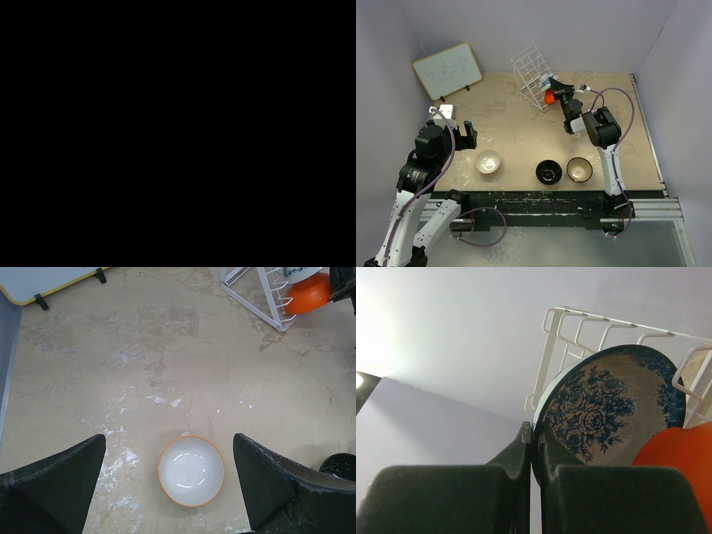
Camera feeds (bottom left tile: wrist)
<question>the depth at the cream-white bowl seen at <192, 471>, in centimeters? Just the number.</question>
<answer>39.0</answer>
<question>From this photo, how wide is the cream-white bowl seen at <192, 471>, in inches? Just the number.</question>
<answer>4.4</answer>
